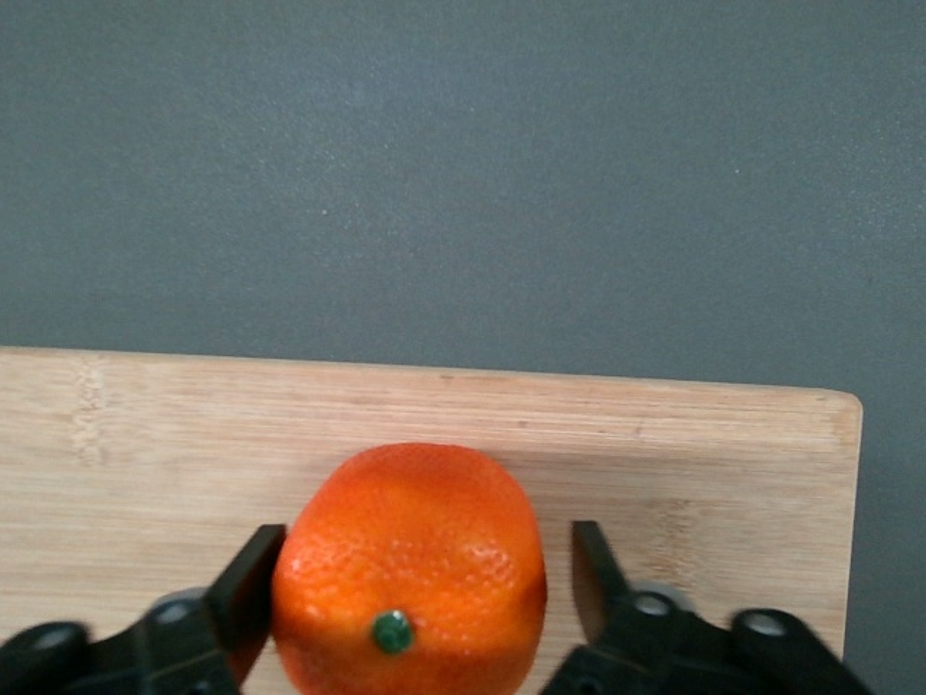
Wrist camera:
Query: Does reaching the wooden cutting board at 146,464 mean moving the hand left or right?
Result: Left
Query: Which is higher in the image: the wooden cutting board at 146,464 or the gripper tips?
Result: The wooden cutting board at 146,464
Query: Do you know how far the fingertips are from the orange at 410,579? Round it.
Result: About 5 cm
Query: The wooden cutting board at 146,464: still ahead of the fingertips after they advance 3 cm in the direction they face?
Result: No
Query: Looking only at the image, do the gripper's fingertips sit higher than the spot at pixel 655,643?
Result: Yes
